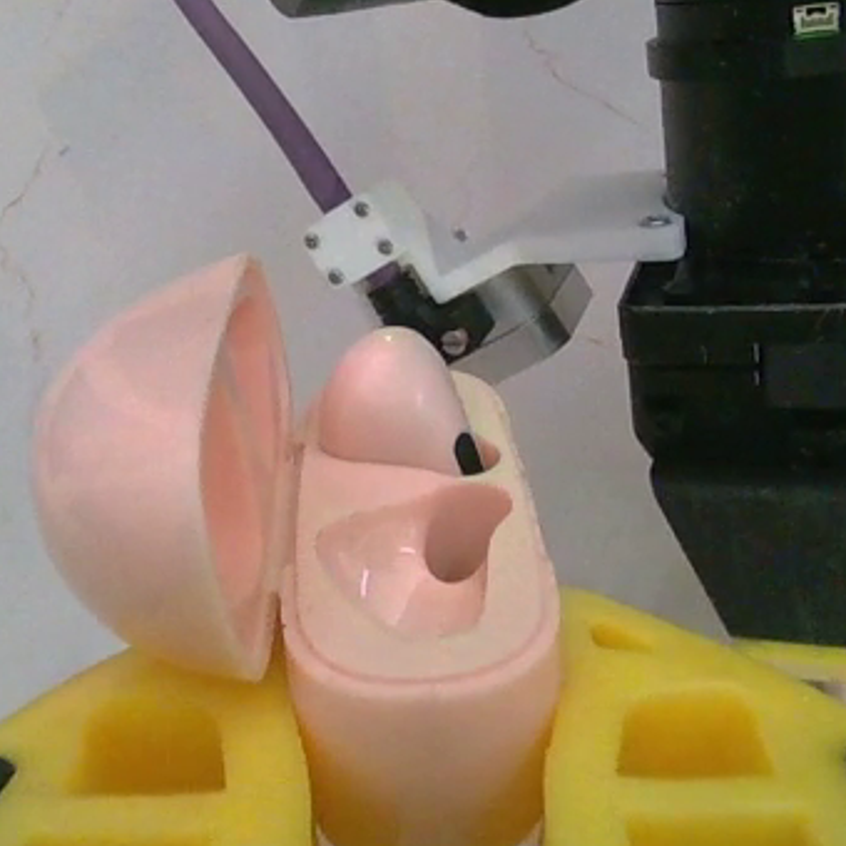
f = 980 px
> If the arm must stay on the far side of the lid from the pink earbud at <391, 399>, which side of the lid should it be on, left or right?
left
> A hand sweeping in sideways from the left side of the frame would come level with which one first, the lid or the pink earbud at <391, 399>?
the lid
> Starting from the middle of the photo, should the arm slide right or left to avoid the pink charging case at <197, 516>?
right
